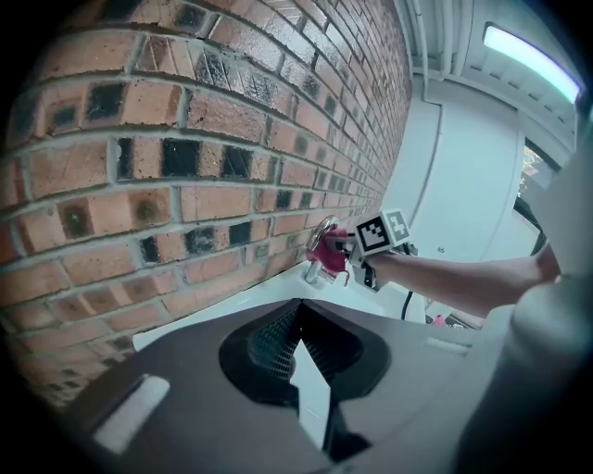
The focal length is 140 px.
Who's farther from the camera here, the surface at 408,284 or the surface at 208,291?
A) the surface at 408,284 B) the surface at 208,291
B
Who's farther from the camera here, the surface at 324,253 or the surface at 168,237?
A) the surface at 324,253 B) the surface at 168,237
A
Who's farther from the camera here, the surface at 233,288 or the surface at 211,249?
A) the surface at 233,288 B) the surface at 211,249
A
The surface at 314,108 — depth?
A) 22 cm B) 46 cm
A
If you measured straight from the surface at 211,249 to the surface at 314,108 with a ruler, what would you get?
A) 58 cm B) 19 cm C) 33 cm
C
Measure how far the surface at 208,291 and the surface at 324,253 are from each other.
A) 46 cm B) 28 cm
B
